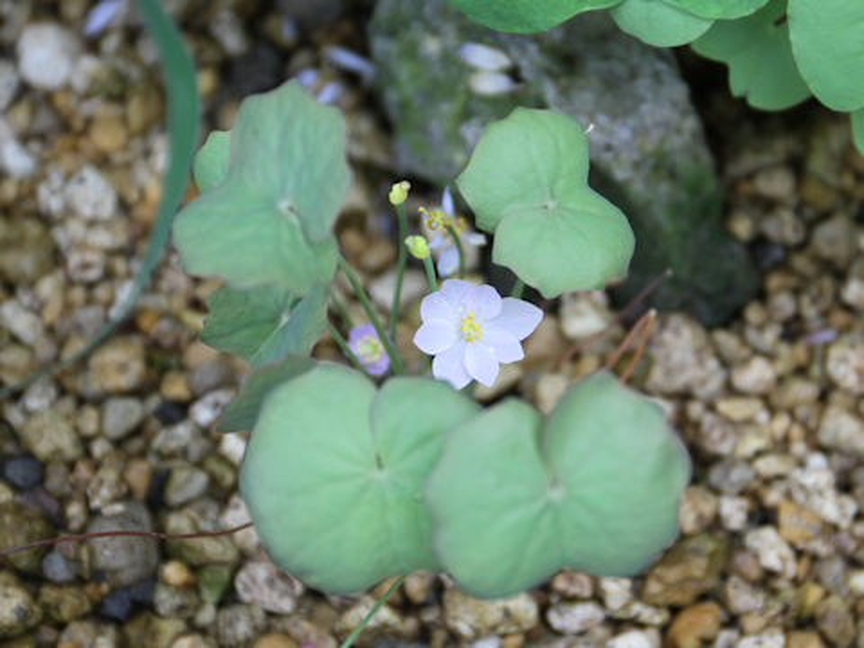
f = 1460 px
[request] More than 10mm wide: is that true of the pale lavender flower located at column 474, row 332?
[reply] Yes.
[request] More than 22mm wide: is that true of the small pebble located at column 267, row 587?
[reply] No.
[request] More than 68mm wide: is that true of the jeffersonia dubia plant located at column 402, row 429?
[reply] Yes.
[request] What length does the kidney-shaped green leaf located at column 557, row 490 have? A rough figure will do.
[reply] Approximately 49mm.
